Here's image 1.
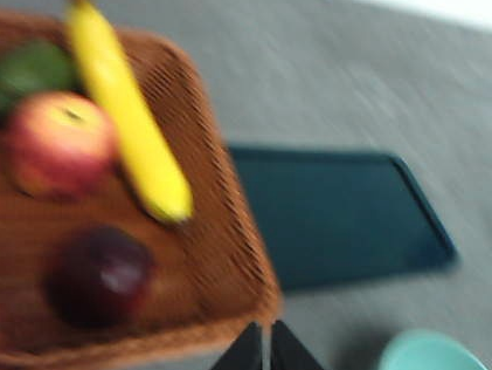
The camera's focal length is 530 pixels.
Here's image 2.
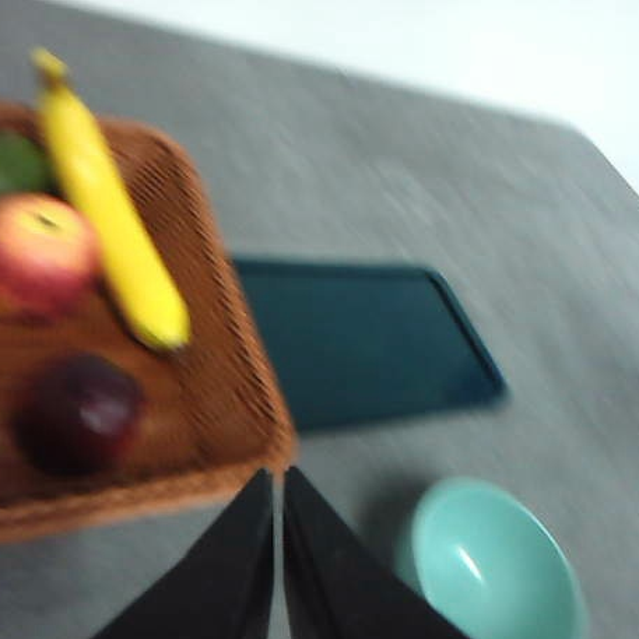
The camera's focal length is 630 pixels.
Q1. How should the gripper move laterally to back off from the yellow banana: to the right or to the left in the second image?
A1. right

